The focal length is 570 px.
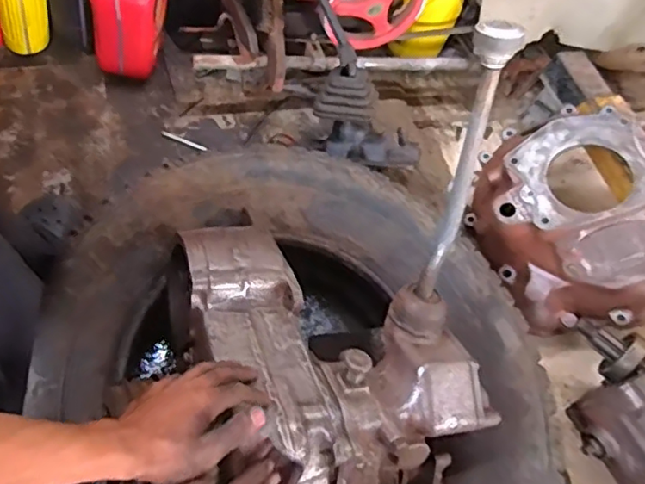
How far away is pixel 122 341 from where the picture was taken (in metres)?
0.761

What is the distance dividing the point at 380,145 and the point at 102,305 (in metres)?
0.518

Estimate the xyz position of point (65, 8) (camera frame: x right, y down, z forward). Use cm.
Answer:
(-49.9, -45.2, 98.9)

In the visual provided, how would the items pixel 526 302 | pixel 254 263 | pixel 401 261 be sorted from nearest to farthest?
pixel 254 263 < pixel 401 261 < pixel 526 302

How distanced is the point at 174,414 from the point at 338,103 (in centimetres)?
61.8

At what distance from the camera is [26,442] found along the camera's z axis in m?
0.398

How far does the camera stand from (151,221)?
0.817 m

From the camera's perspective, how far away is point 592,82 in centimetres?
117.0

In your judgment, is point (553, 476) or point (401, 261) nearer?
point (553, 476)

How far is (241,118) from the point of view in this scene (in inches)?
43.68

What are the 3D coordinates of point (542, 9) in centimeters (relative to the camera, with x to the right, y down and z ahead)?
(39.4, -43.1, 107.1)

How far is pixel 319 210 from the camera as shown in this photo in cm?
90.4

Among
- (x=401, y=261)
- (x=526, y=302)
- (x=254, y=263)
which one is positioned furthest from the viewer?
(x=526, y=302)

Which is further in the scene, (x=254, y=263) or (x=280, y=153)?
(x=280, y=153)

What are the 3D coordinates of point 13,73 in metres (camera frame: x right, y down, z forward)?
(-0.627, -0.337, 1.036)

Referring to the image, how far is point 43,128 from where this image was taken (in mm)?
1030

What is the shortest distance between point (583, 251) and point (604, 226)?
0.154ft

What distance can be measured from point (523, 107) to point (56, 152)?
0.974m

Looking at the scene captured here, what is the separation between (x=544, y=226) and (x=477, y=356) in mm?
227

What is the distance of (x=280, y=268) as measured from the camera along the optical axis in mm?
718

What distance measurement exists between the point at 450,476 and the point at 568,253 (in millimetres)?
377

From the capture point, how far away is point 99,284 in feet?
2.384
